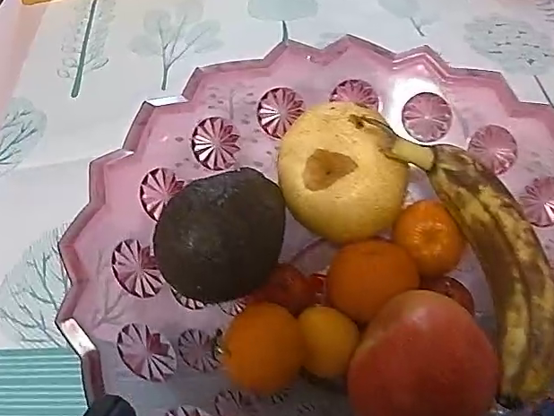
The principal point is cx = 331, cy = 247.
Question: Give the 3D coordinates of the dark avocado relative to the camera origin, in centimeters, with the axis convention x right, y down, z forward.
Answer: [-4.6, -1.0, 23.1]

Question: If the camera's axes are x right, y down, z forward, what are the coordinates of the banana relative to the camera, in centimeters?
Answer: [8.5, -0.3, 26.0]

